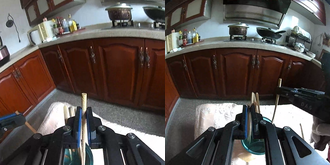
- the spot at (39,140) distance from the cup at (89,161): 16 centimetres
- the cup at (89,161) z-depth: 15 centimetres
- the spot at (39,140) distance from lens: 6 centimetres
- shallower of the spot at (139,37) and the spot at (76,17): the spot at (139,37)
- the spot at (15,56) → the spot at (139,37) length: 129 centimetres
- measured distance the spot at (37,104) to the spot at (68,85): 54 centimetres
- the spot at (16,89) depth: 96 centimetres
